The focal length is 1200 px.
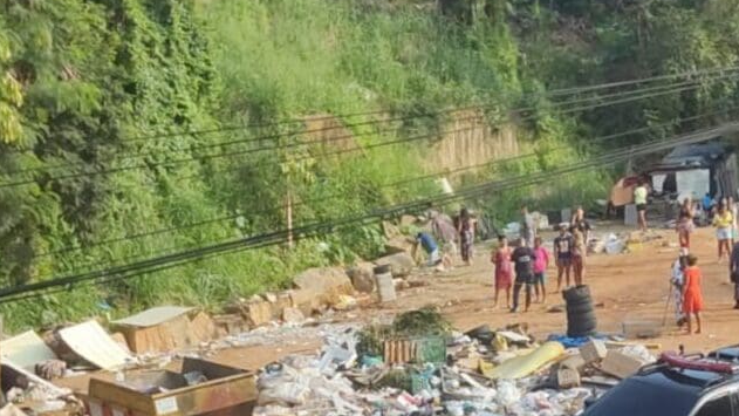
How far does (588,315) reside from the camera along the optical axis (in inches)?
800

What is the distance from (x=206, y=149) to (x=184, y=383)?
60.2ft

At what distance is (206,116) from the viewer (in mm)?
35013

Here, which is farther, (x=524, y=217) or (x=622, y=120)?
(x=622, y=120)

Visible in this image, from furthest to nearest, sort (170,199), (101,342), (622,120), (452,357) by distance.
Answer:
(622,120), (170,199), (101,342), (452,357)

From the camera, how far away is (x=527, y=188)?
39.9 meters

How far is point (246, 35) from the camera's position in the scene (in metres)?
39.6

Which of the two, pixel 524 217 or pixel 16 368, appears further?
pixel 524 217

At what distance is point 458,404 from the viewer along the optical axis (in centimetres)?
1657

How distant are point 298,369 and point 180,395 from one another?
14.8 feet

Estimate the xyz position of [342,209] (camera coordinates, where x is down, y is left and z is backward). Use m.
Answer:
(0.04, 0.78, -35.28)

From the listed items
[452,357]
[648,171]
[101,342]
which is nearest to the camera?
[452,357]

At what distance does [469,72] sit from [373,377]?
2783 centimetres

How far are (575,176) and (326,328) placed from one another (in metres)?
17.5

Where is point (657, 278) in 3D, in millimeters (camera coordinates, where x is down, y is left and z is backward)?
(1624, -6659, -27435)

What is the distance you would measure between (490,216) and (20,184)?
796 inches

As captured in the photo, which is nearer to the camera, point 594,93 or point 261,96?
point 261,96

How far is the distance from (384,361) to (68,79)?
9118 millimetres

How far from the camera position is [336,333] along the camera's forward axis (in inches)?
938

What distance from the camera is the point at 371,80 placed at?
41.6 m

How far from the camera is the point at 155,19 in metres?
33.1

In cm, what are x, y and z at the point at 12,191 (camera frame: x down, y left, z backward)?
(-27, 596, -2054)

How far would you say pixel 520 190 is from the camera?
3971 centimetres
